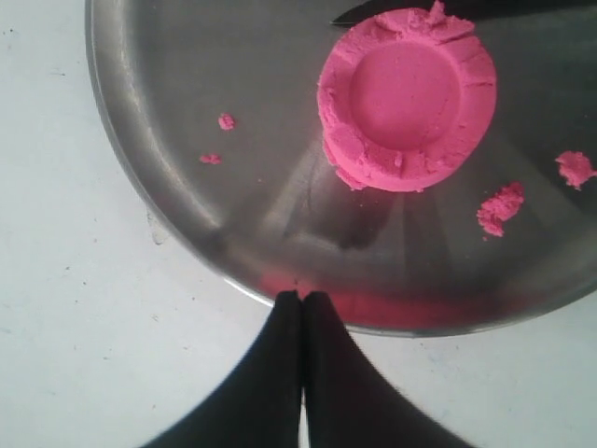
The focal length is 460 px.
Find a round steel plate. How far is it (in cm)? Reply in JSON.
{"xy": [169, 187], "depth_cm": 19.8}
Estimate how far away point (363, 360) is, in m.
0.084
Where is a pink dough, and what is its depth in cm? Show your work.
Location: (406, 98)
Edge pixels: (320, 119), (496, 81)
Size in the image = √((496 - 320)² + (119 - 81)²) = 180 px
Actual size ≈ 6.0 cm
Distance = focal length · actual size / size in the image = 460 · 6.0 / 180 = 15.3 cm
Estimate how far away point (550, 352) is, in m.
0.180
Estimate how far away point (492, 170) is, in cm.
18.3
